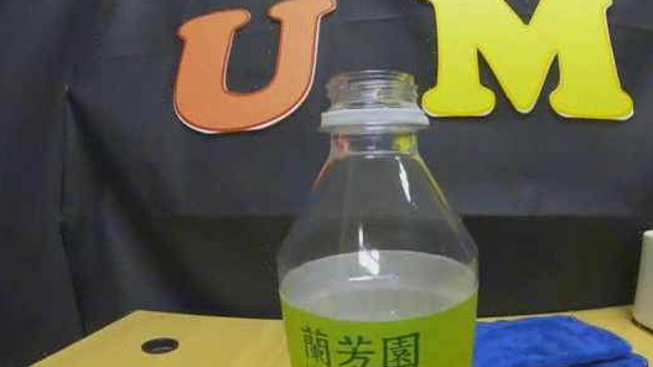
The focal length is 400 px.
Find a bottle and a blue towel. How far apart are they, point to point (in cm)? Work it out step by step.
Bottle: pixel (376, 252), depth ≈ 10.4 cm
Blue towel: pixel (542, 353), depth ≈ 40.1 cm
Offset in the image plane ≈ 23.1 cm
Depth offset = 40.1 - 10.4 = 29.7 cm
Distance = √(offset in the image plane² + depth offset²) = √(23.1² + 29.7²) = 37.6 cm
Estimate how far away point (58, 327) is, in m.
0.612
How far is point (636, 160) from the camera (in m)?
0.578
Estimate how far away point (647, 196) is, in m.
0.583
